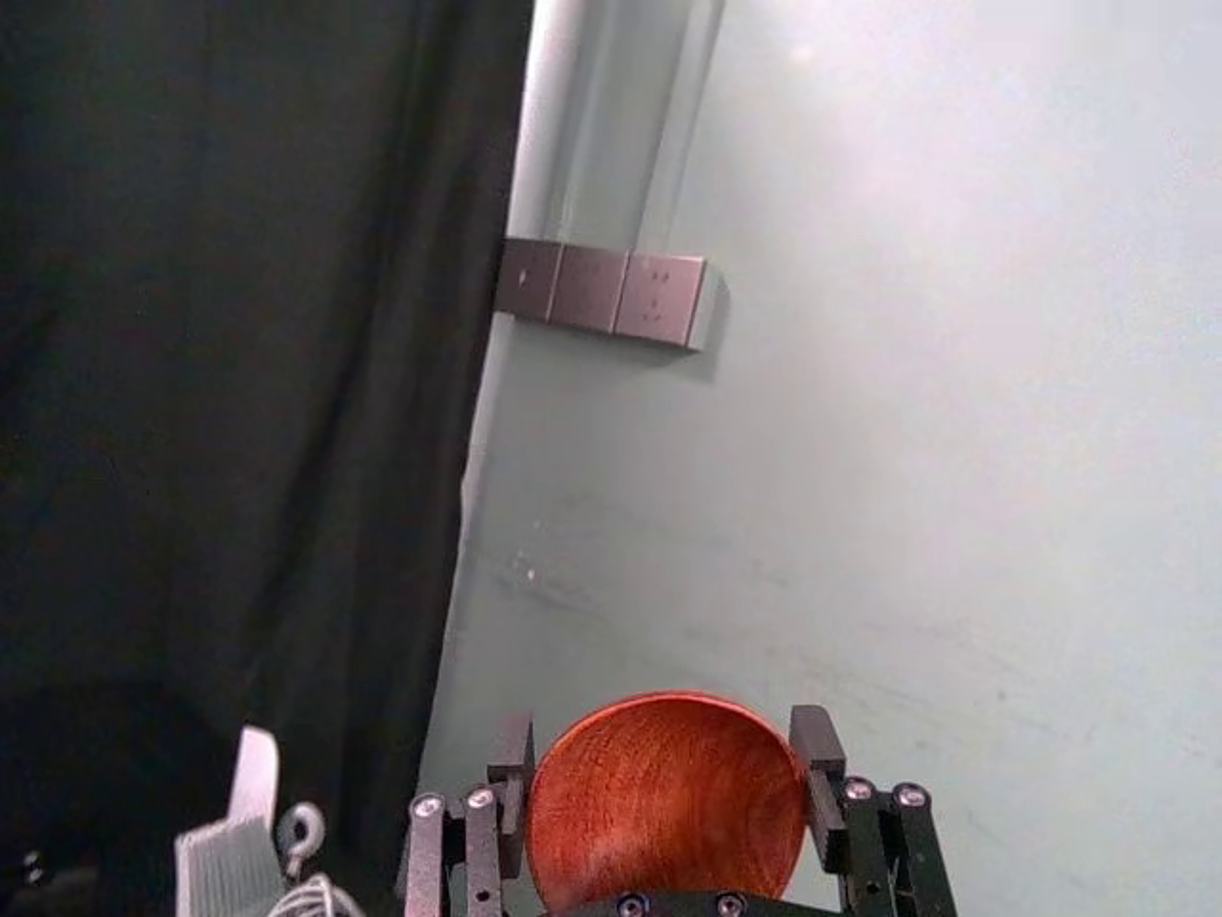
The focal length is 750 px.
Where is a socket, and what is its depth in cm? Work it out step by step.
Position in the image: (592, 272)
Opposite edges: (581, 327), (596, 248)
Size in pixels = √((596 − 581)² + (327 − 248)²) = 80 px
Actual size ≈ 8.4 cm
Depth = focal length × actual size ÷ size in pixels = 750 × 8.4 ÷ 80 = 78.8 cm
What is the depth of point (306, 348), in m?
0.806
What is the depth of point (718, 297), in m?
0.760
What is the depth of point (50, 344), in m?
0.675
